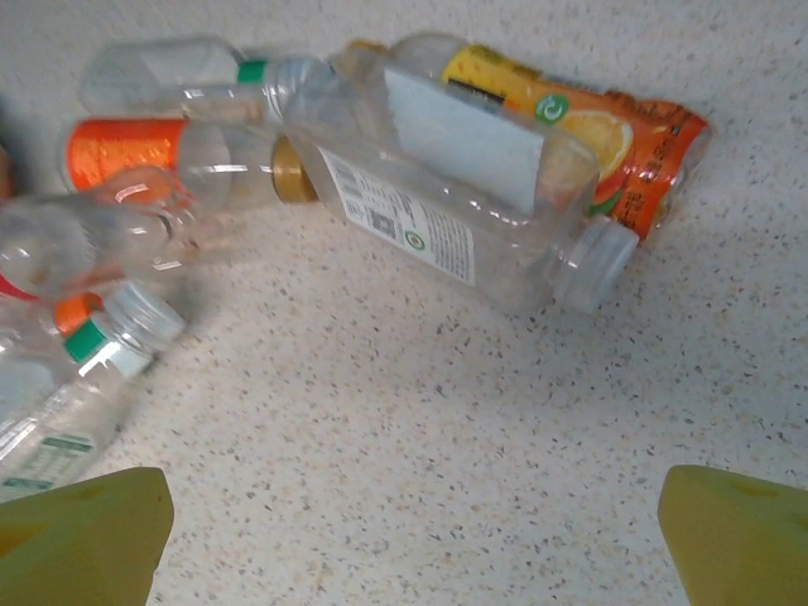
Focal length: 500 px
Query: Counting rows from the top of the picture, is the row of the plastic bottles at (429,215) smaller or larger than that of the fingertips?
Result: smaller
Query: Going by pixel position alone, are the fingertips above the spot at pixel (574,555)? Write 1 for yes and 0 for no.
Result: 1
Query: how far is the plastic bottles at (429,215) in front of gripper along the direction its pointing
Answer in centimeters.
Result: about 14.4 centimeters
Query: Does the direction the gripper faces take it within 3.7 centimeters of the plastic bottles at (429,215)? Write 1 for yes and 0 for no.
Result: 1
